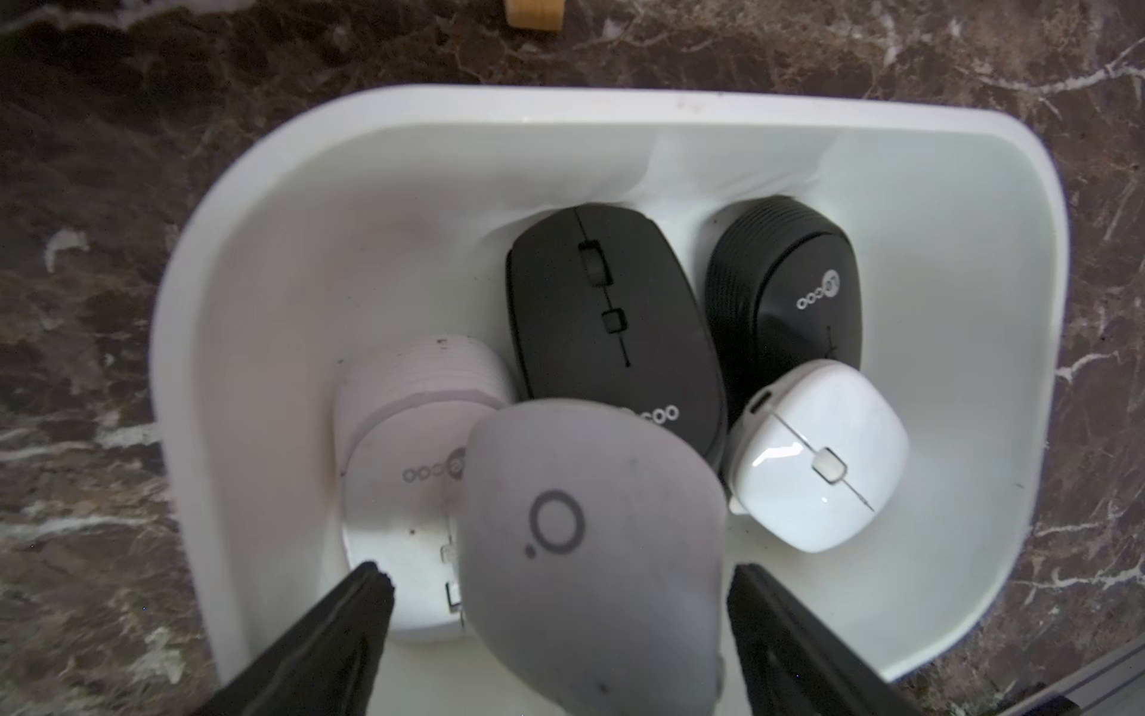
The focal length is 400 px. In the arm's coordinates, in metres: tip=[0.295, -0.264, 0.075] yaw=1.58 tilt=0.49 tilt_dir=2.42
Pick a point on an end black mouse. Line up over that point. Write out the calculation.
End black mouse: at (606, 317)
Where the gripper would land: (559, 583)
Gap right in the image ≈ 0.022 m
Gap up in the image ≈ 0.058 m
Image right, in the arm's axes = (cos(yaw), sin(yaw)) = (cos(1.58), sin(1.58)) = (-0.009, 1.000)
Image up, in the arm's axes = (-sin(yaw), cos(yaw)) = (-1.000, -0.009)
Move = gap right × image right + gap up × image up = 0.022 × (-0.009, 1.000) + 0.058 × (-1.000, -0.009) = (-0.058, 0.021) m
Target = tip + move = (0.295, -0.264) + (-0.058, 0.021) = (0.237, -0.243) m
Distance to move = √((-0.058)² + 0.021²) = 0.062 m
Lined up before the move (within 0.02 m)? 0.062 ≥ 0.02, so no
